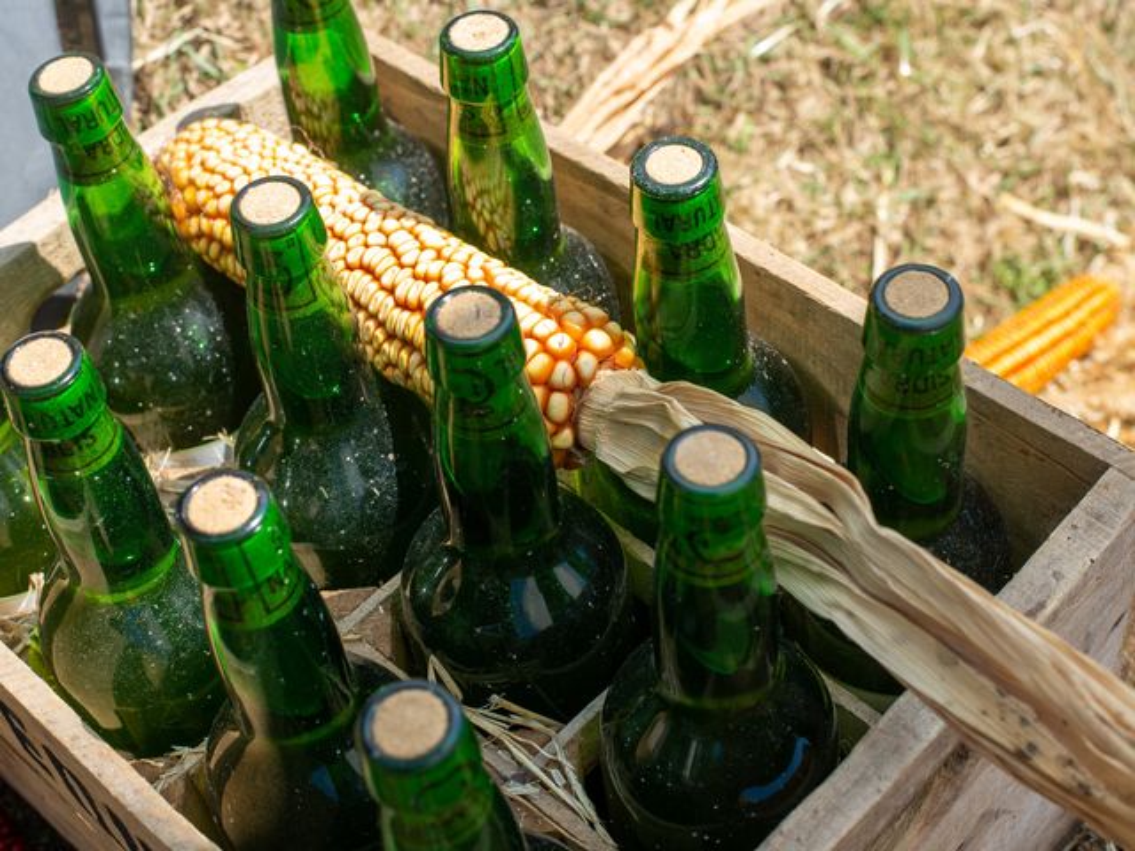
Estimate the distance that separates the cork stopper at (x=410, y=724) and pixel (x=680, y=188). Report lengths in m. Reply in plain English.
Looks like 0.222 m.
Depth to the bottle neck at (x=715, y=612), please. Report lengths in m. Reply in plain English.
I'd say 0.672 m.
What is the distance between the camera and the cork stopper at (x=410, y=724), in m? Reply in plain English.
0.607 m, roughly.
What depth would a depth sensor at the camera report for the green glass bottle at (x=912, y=456), in m? Reply in plain English.
Close to 0.748 m.
So how far is the green glass bottle at (x=912, y=456) from the bottle neck at (x=715, y=612), in m? Reply in plain English.
Close to 0.112 m.
Tell me the distance from the camera to pixel (x=680, y=188). Report lengths in m. Reply in plain English.
It's roughly 0.746 m from the lens.
